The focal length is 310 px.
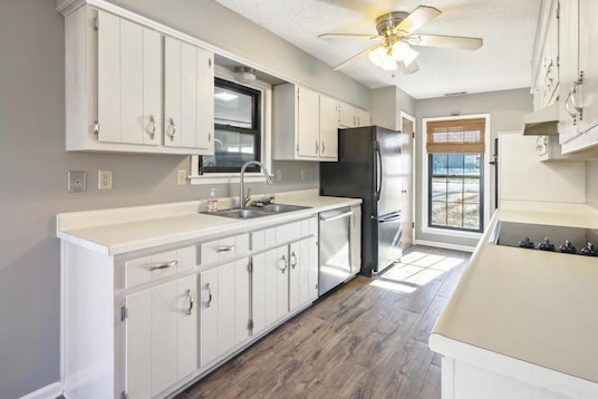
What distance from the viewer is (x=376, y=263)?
374 cm

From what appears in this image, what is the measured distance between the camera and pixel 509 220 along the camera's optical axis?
2.30m

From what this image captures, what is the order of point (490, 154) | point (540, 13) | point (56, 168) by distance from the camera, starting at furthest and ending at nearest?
point (490, 154) → point (540, 13) → point (56, 168)

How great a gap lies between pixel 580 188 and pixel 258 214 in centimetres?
278

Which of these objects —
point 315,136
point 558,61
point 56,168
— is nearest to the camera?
point 558,61

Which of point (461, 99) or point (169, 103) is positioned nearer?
point (169, 103)

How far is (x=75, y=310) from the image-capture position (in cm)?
177

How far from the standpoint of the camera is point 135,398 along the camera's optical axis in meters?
1.58

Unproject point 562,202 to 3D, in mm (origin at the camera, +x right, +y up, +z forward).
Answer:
(2352, -25, 2711)

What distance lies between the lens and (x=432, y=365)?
6.79 ft

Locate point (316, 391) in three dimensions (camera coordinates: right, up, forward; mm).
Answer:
(104, -1125, 1836)

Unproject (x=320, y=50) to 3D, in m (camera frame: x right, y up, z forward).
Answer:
(0.24, 1.59, 3.36)

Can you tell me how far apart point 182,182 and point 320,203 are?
144cm

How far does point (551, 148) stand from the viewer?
2181mm

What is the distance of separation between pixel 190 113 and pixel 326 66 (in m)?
2.18

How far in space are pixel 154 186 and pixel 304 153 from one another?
1.58m

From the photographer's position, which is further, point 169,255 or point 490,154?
point 490,154

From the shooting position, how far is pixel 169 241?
168 centimetres

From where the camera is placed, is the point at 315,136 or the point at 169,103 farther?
the point at 315,136

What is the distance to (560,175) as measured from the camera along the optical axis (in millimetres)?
2732

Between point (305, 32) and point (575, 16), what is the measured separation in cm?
227

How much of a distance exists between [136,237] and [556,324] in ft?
5.53

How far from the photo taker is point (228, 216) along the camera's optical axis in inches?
98.8
